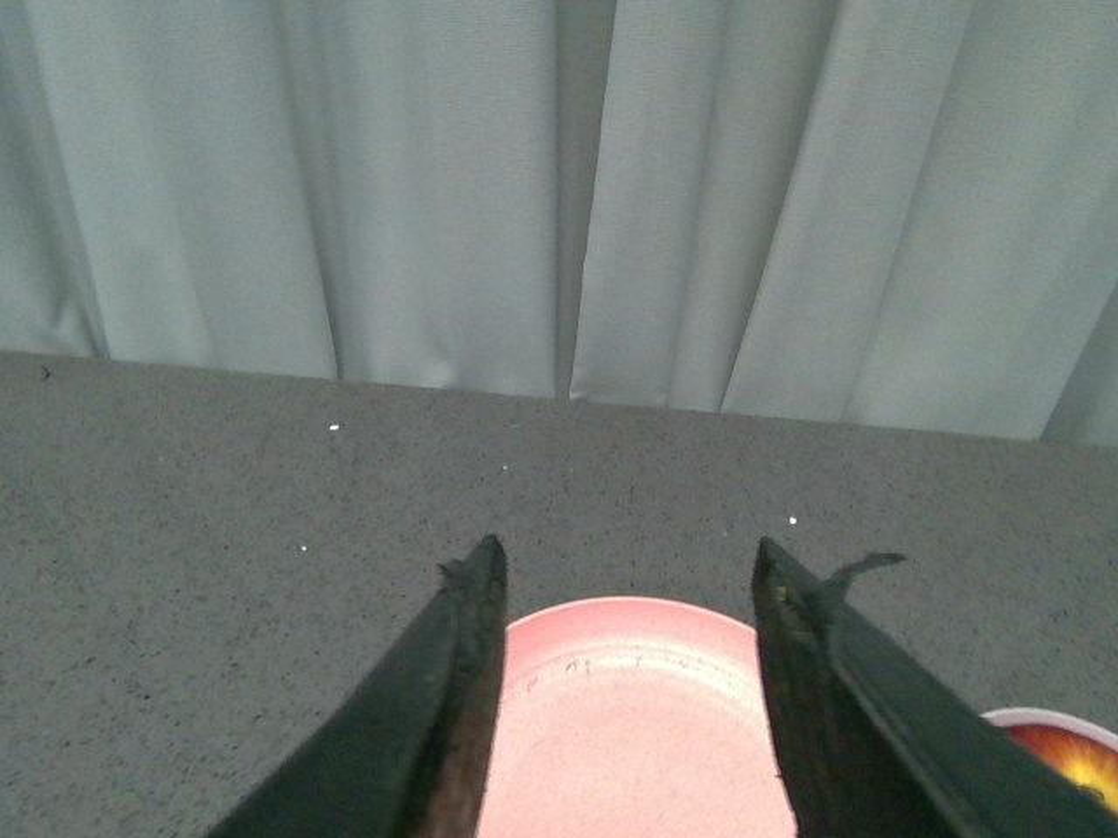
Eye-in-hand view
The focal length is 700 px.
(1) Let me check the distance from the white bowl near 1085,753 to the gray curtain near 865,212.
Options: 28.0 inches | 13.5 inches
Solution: 13.5 inches
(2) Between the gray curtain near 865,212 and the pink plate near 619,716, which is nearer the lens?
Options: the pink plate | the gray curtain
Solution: the pink plate
